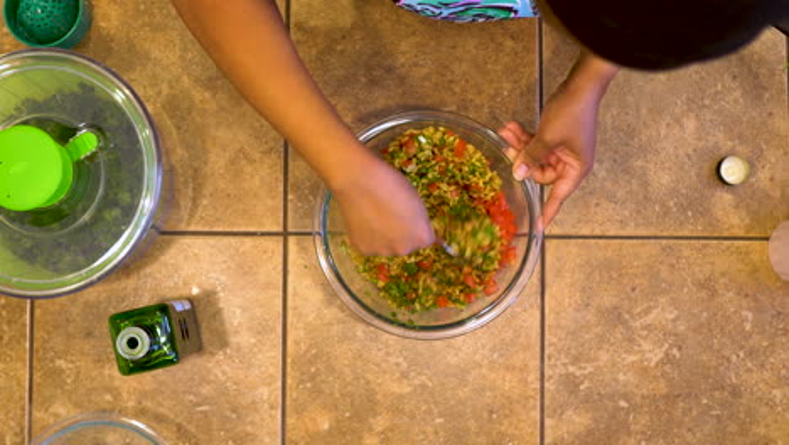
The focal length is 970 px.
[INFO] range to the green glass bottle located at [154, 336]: 1022 mm
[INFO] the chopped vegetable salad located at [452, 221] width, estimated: 181 mm
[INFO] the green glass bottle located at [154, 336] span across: 66 mm
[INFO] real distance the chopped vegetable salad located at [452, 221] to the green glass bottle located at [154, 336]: 337 mm
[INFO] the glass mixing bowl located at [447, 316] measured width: 243 mm
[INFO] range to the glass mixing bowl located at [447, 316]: 1031 mm
